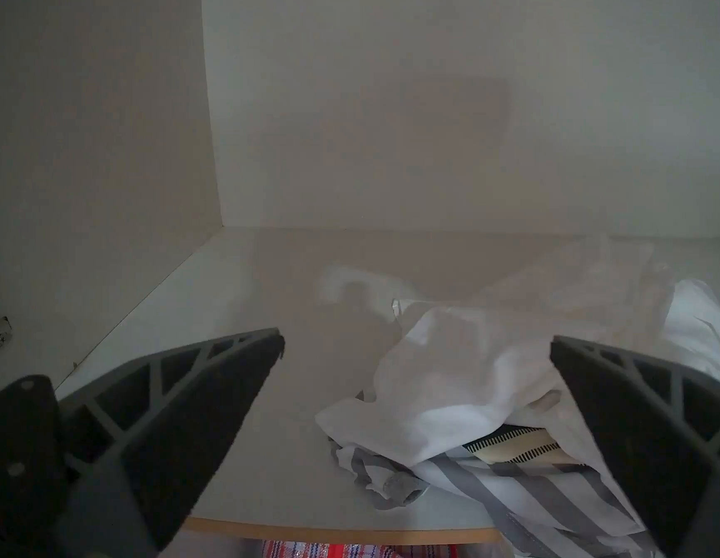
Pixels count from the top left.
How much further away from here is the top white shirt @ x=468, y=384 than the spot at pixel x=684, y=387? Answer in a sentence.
Taking the spot at pixel x=684, y=387 as the reference, the top white shirt @ x=468, y=384 is farther away by 8.7in.
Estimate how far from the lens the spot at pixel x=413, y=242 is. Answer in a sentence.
From the viewpoint of this photo, the spot at pixel x=413, y=242 is 26.1in away.
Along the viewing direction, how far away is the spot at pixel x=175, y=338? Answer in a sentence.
Relative to the camera, the spot at pixel x=175, y=338 sits at a depth of 17.7in.
